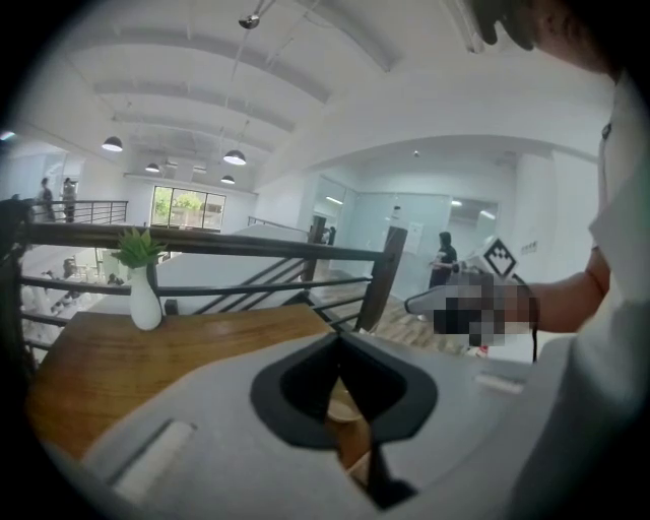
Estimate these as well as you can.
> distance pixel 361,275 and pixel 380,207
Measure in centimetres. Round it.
My estimate is 188 centimetres.
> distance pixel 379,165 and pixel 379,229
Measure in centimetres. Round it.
My estimate is 175 centimetres.
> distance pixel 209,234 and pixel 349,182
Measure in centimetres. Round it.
My estimate is 411 centimetres.
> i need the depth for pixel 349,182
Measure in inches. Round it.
Roughly 157 inches from the viewpoint.
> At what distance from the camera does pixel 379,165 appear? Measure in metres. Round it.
It's 3.64 metres away.
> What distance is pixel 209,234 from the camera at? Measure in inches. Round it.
Pixel 209,234 sits about 19 inches away.
